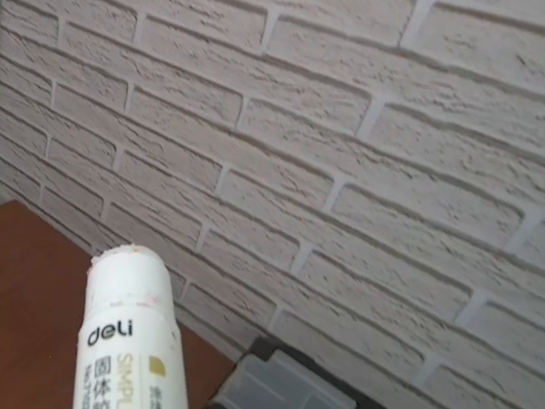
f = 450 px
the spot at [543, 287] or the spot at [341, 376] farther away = The spot at [341, 376].
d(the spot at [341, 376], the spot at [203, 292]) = 0.212 m.
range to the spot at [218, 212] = 0.636 m.
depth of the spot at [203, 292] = 0.685 m.
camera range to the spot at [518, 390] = 0.553 m.
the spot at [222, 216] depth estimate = 0.635 m.
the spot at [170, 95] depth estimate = 0.615 m.
